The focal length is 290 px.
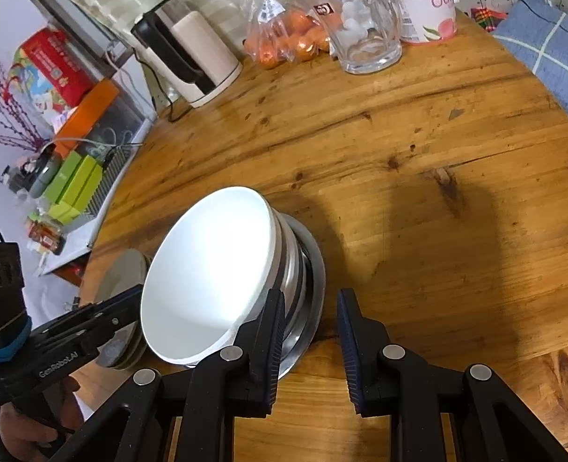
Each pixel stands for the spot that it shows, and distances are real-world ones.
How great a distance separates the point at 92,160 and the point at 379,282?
2.569 feet

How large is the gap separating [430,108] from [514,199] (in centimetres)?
12.2

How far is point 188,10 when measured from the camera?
1.416 ft

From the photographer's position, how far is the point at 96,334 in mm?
157

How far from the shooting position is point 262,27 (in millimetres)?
395

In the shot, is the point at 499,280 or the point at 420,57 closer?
the point at 499,280

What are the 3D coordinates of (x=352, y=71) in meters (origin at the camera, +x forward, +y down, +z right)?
(0.306, -0.195, 0.080)

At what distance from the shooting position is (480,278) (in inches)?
5.45

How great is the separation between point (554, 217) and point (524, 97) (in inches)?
4.95

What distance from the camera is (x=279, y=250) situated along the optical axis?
0.139 m

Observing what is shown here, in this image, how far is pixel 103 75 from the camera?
0.698m

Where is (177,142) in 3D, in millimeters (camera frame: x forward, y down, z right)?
(508, -167, -207)

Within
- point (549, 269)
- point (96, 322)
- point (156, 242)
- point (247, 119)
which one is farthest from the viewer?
point (247, 119)

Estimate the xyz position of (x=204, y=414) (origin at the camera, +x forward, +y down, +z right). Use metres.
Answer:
(0.055, 0.043, -0.019)

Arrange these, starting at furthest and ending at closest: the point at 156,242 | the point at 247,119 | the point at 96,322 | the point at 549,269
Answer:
the point at 247,119, the point at 156,242, the point at 96,322, the point at 549,269

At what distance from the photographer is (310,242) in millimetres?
171

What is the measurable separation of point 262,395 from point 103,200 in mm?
744

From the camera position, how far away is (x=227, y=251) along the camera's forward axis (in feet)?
0.582

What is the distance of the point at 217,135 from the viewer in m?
0.418

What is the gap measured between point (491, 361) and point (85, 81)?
1049mm

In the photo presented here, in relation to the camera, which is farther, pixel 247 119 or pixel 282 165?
pixel 247 119

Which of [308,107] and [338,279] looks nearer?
[338,279]

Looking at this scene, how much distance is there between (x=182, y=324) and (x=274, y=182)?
6.57 inches
